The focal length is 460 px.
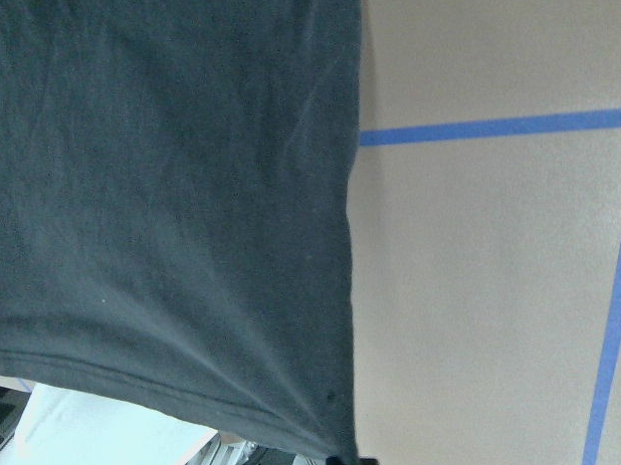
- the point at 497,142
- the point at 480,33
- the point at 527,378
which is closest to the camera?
the point at 480,33

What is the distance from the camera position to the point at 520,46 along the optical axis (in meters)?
0.221

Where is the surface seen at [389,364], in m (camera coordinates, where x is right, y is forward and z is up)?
(0.068, 0.402, -0.114)

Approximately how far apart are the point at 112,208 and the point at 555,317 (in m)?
0.308

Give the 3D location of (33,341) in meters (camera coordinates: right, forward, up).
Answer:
(-0.220, 0.369, -0.087)

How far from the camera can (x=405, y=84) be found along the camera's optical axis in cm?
25.0

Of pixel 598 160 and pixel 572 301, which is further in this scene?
pixel 572 301

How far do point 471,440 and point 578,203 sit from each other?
27.2cm

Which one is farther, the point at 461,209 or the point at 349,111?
the point at 461,209

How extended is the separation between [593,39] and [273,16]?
0.515 feet

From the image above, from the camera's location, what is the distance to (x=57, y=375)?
14.14 inches

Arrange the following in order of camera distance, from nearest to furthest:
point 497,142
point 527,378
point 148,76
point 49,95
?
point 497,142 → point 148,76 → point 49,95 → point 527,378

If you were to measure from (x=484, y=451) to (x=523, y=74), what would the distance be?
35.6 centimetres

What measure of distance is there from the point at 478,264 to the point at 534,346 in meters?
0.085

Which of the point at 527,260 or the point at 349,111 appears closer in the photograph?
the point at 349,111

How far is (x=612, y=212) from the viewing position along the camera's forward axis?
0.255 m

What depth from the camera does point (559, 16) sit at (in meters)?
0.209

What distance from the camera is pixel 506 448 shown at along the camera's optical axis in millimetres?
419

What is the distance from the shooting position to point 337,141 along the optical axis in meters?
0.265

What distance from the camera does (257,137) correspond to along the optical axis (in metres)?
0.274

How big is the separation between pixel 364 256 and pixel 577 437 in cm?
24.1

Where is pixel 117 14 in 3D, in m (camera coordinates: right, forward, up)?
(-0.115, 0.277, 0.130)

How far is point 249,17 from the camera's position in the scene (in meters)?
0.255
